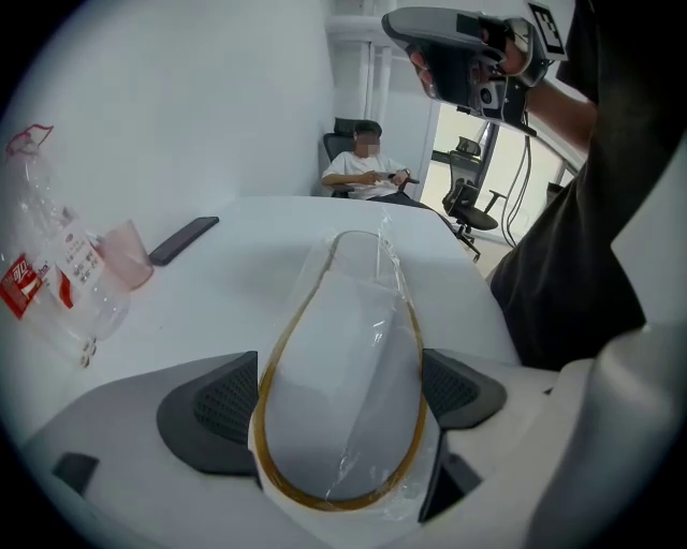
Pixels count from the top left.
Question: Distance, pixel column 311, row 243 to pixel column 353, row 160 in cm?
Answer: 117.9 cm

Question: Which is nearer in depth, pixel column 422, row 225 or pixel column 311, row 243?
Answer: pixel column 311, row 243

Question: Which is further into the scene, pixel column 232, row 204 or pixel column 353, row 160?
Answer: pixel column 353, row 160

